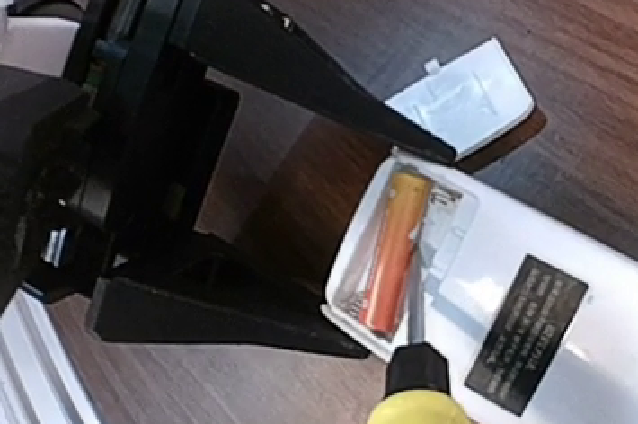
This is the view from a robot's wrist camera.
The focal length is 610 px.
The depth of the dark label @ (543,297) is 0.14 meters.
